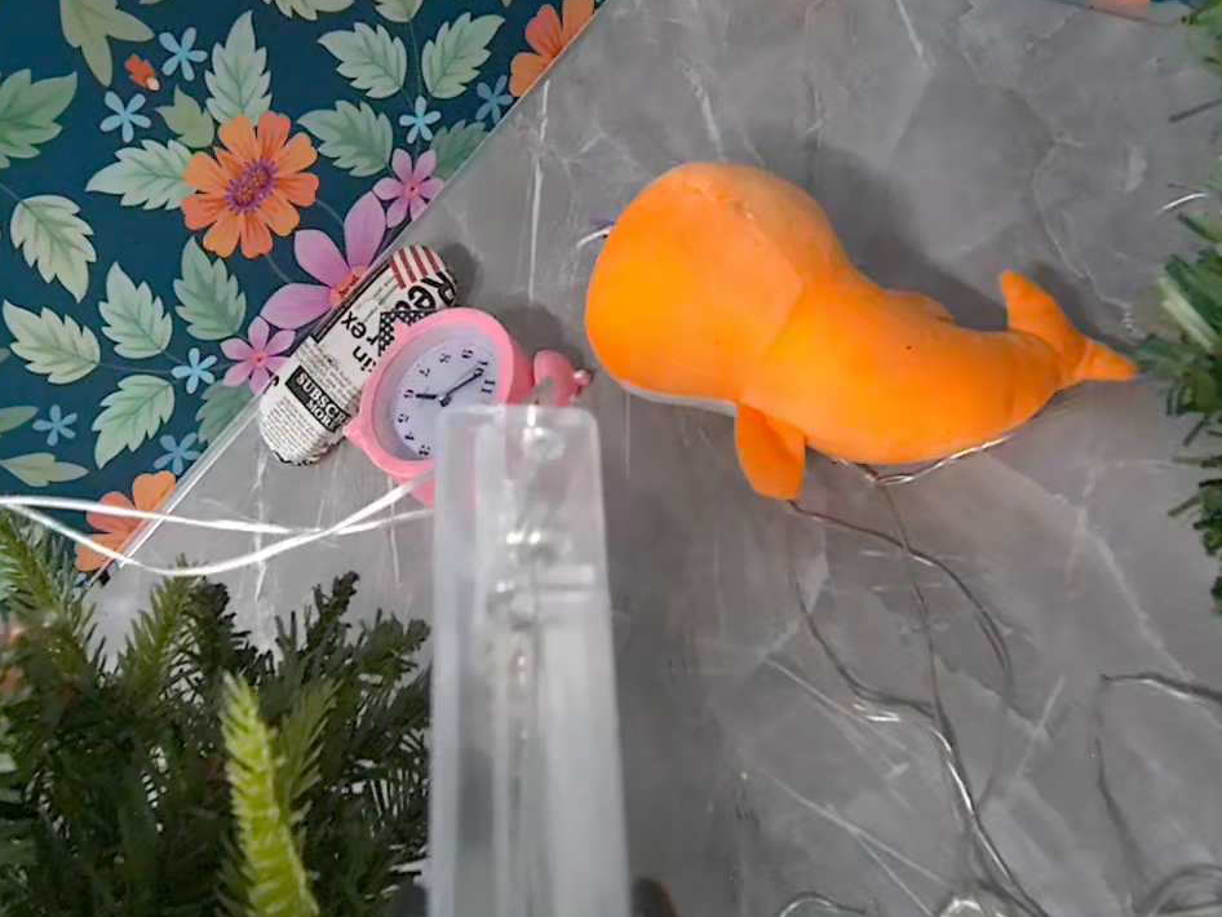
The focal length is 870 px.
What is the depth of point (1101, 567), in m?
0.34
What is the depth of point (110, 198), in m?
0.58
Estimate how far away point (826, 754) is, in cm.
36.0
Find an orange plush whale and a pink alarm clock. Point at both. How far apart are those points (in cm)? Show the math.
Orange plush whale: pixel (736, 315), depth ≈ 37.4 cm
Pink alarm clock: pixel (452, 364), depth ≈ 51.6 cm
Gap across the image ≈ 13.0 cm
Depth gap = 51.6 − 37.4 = 14.2 cm
Total distance = √(gap across the image² + depth gap²) = √(13.0² + 14.2²) = 19.3 cm
